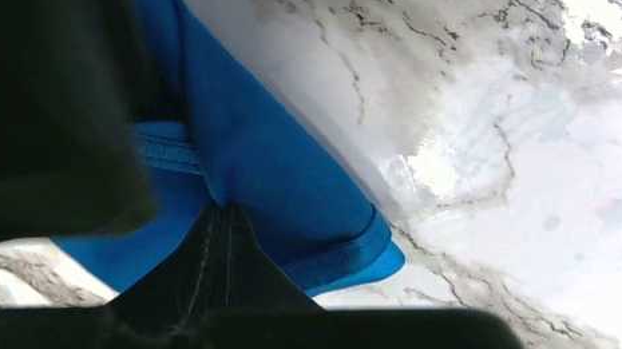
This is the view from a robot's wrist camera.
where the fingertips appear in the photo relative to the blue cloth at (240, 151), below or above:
below
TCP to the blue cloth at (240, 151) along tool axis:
0.005 m
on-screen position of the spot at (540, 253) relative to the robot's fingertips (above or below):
below
